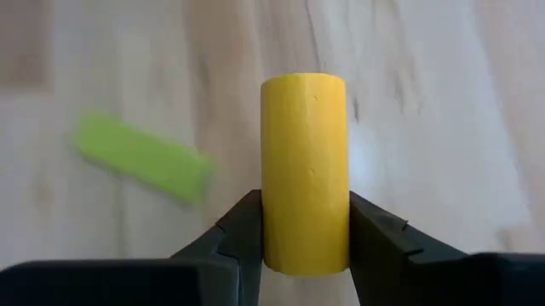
the yellow cylinder width estimate: 0.027m
the yellow cylinder tip-to-tip length: 0.060m
